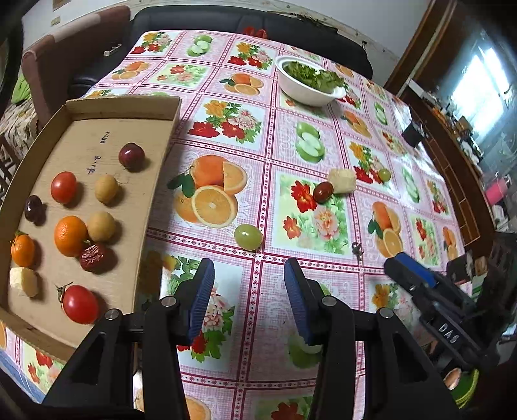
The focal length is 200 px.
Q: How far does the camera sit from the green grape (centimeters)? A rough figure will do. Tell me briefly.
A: About 17 cm.
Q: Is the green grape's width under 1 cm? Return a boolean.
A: False
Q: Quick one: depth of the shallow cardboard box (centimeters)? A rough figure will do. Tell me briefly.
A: It's 21 cm away.
